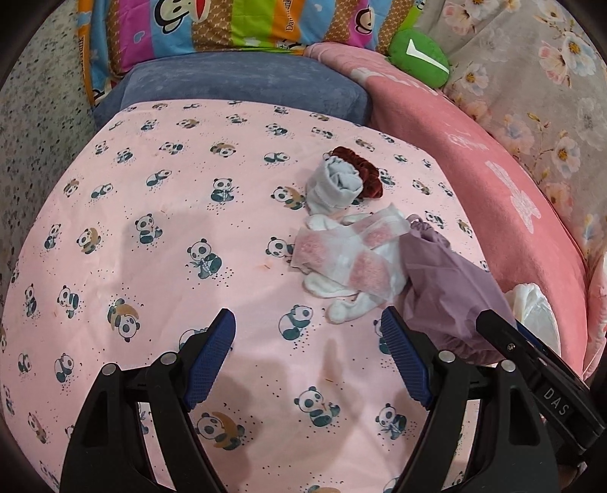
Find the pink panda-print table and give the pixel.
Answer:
(159, 265)

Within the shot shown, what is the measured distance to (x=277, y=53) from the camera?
0.66m

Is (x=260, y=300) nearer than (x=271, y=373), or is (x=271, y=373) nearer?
(x=271, y=373)

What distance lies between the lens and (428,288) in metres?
0.17

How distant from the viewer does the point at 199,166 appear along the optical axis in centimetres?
23.8

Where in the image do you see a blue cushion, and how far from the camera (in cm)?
(243,87), 41.8 cm

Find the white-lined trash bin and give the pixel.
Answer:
[535, 317]

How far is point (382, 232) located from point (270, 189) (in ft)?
0.41

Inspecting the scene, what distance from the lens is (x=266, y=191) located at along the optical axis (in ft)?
0.79

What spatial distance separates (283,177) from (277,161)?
0.03m

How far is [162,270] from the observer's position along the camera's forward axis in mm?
169

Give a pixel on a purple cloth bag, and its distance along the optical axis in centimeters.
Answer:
(447, 288), 15.3 centimeters

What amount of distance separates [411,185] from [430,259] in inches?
7.73

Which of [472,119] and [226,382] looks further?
[472,119]

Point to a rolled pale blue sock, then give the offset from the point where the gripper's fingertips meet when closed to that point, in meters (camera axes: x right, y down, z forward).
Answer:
(335, 183), offset (0.025, -0.095, 0.079)

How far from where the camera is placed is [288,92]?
48.5cm

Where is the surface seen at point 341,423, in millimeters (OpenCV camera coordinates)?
(25, 134, 142)

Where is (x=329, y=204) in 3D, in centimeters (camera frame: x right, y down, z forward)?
(2.0, -4.3, 22.5)

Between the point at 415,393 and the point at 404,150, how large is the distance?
430 mm

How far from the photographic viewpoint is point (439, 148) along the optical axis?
460 mm

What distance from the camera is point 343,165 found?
0.22 meters

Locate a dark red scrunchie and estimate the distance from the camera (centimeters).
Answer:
(363, 170), 25.0 centimeters
